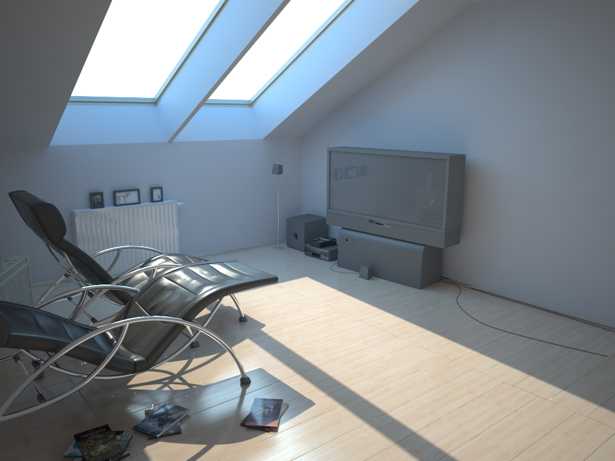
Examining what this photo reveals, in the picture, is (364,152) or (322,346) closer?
(322,346)

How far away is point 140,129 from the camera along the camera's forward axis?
247 inches

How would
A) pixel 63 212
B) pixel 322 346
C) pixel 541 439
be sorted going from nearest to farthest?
1. pixel 541 439
2. pixel 322 346
3. pixel 63 212

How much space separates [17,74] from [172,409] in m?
2.94

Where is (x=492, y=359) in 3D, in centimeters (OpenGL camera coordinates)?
(143, -100, -412)

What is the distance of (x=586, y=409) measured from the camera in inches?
135

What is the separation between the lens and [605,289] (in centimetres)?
469

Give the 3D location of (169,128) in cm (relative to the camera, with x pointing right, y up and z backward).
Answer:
(-165, 121, -634)

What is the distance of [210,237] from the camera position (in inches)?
277

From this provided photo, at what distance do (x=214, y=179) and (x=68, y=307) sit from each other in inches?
98.6

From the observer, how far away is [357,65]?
19.5 feet

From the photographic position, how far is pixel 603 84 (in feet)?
14.7

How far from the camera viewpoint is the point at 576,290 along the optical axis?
4.90 metres

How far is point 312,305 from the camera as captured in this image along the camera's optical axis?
5237mm

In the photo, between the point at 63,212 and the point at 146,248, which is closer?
the point at 146,248

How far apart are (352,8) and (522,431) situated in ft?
14.5

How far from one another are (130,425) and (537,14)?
4748mm

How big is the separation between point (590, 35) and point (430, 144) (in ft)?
6.21

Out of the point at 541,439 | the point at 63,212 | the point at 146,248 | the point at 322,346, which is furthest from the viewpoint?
the point at 63,212

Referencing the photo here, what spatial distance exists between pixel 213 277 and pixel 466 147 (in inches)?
125

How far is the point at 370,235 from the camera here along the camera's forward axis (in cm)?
619

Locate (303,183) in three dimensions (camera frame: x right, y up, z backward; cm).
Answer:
(-6, 68, -782)
